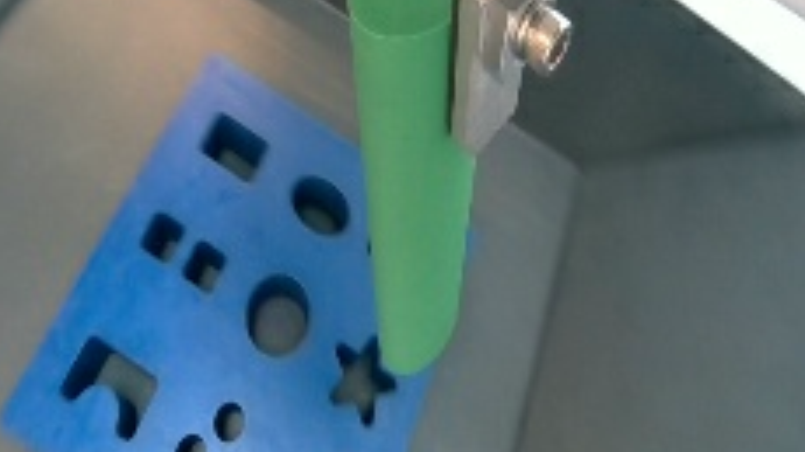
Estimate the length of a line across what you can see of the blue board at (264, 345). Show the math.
Physical size ≈ 22.6 cm
Edge pixels: (100, 249), (411, 432)
Size in pixels = √((411 - 100)² + (432 - 249)²) = 361 px
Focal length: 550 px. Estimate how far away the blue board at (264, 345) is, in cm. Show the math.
Depth = focal length · physical size / size in pixels = 550 · 22.6 / 361 = 34.4 cm
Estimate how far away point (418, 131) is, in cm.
13.8
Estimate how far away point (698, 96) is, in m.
0.428
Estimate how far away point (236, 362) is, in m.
0.357
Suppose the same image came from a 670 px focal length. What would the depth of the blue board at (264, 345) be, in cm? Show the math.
Depth = focal length · physical size / size in pixels = 670 · 22.6 / 361 = 41.9 cm
